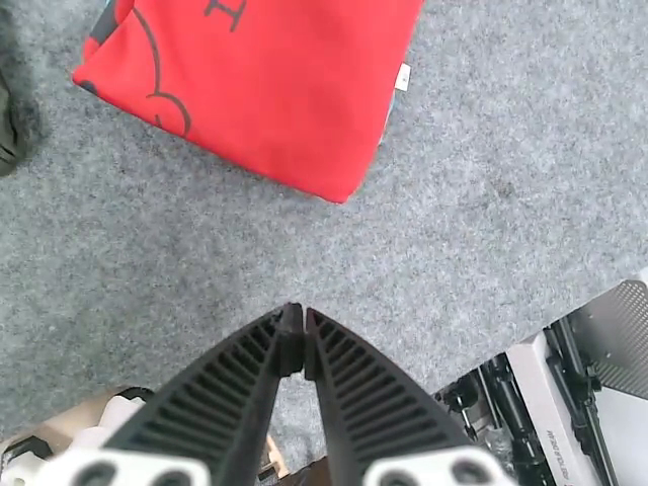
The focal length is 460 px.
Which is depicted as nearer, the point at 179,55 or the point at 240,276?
the point at 179,55

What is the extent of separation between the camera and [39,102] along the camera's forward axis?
0.748ft

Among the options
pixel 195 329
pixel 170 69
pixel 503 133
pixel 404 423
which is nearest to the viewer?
pixel 404 423

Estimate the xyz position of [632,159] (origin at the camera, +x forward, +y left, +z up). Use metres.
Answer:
(0.334, -0.226, 0.058)

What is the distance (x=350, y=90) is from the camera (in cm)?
23.7

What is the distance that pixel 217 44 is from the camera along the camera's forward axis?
0.728ft

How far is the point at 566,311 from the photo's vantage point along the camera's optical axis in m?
0.319

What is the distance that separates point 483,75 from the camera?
0.980 feet

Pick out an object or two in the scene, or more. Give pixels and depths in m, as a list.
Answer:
- red shirt (273, 82): 0.229 m

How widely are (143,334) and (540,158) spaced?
0.274 metres

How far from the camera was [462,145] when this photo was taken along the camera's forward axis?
0.972 feet

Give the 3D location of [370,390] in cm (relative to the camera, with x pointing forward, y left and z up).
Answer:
(9.6, -1.0, -3.2)

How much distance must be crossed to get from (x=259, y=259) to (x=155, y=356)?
0.076 m

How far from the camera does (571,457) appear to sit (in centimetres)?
87.9

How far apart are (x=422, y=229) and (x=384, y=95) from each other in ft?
0.293

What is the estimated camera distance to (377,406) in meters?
0.091

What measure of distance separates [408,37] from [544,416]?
91.6 cm

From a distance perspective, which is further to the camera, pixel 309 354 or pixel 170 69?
pixel 170 69
